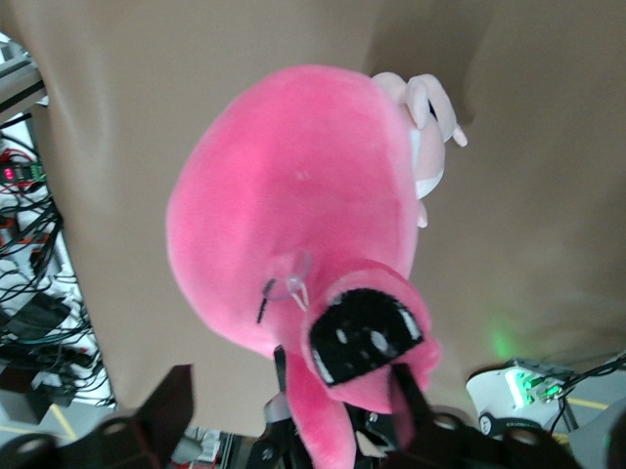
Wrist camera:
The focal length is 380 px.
Question: The spot at <15, 75> further away than the spot at <42, 266>?
A: No
B: Yes
Answer: A

Question: Okay, the spot at <450, 184> versus the spot at <261, 398>: which one's closer to the camera?
A: the spot at <450, 184>
B: the spot at <261, 398>
Answer: A

Question: nearer the camera? the spot at <500, 82> or the spot at <431, 251>
A: the spot at <431, 251>
B: the spot at <500, 82>
Answer: B

Question: How far is the spot at <494, 451> from me, looking through this camera?
A: 100 millimeters
B: 45 millimeters
C: 67 millimeters
Answer: A

